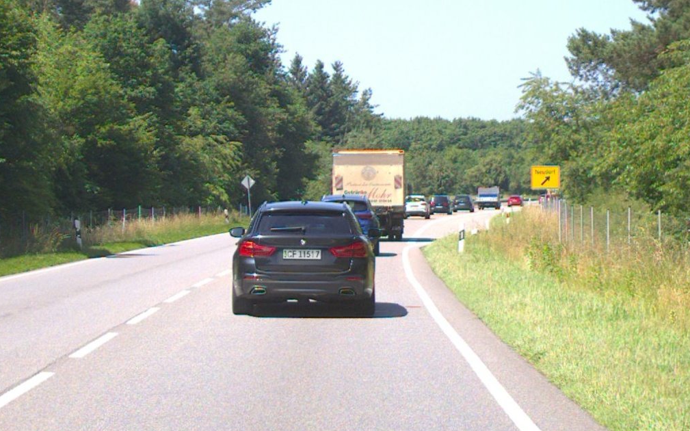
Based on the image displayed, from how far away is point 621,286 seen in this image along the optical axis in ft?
112

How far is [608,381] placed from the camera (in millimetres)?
18359

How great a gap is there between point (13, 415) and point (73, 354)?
617 centimetres

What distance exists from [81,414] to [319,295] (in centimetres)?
1285

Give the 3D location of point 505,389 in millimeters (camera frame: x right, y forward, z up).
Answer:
(1272, 18546, -1366)

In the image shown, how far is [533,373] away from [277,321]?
828cm

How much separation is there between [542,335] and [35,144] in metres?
52.3

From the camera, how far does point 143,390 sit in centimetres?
1830

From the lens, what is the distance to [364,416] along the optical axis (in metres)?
16.3

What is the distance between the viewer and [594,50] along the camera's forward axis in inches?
2372

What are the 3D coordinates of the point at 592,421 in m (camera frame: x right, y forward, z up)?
(1.69, 16.03, -1.40)

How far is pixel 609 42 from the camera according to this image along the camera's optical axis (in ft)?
195

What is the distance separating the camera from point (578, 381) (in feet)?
63.2

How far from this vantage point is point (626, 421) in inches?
616

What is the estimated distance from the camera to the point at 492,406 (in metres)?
17.2

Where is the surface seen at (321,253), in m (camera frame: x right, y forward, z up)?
(-0.28, 29.04, -0.47)

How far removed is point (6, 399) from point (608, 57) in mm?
43182
